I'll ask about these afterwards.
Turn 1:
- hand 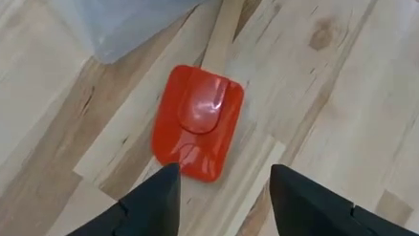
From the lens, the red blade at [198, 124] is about 244 millimeters away.
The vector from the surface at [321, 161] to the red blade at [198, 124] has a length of 112 millimeters.
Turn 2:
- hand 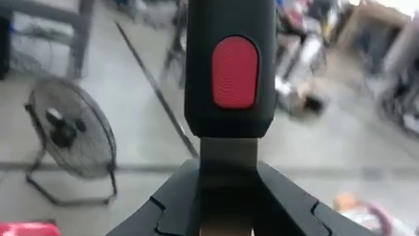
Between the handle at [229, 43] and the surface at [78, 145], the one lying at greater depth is the surface at [78, 145].
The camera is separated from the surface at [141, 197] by 1788 millimeters.
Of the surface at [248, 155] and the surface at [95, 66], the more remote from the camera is the surface at [95, 66].
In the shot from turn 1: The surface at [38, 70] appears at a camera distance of 239 millimeters.
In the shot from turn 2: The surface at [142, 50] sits 4174 millimeters from the camera.
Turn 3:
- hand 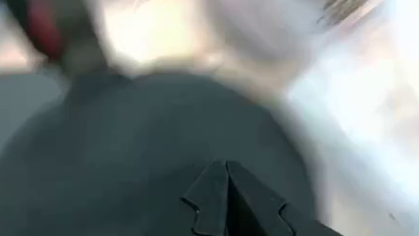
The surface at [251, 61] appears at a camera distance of 265 millimeters.
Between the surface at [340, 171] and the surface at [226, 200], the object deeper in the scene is the surface at [340, 171].
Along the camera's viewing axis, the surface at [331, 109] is 278 millimeters out.
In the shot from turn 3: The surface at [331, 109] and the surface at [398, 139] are 75 millimeters apart.
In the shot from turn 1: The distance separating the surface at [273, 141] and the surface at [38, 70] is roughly 200 millimeters.
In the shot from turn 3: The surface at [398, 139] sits 294 millimeters from the camera.
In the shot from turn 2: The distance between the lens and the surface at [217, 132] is 95 millimeters.
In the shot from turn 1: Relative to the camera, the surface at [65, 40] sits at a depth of 248 millimeters.
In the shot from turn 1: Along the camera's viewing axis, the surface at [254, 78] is 275 millimeters out.
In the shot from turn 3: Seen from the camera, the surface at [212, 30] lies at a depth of 259 millimeters.
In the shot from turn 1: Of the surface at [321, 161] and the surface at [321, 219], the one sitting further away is the surface at [321, 161].
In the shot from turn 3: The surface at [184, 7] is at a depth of 256 millimeters.
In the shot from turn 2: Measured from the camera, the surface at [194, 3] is 93 millimeters away.
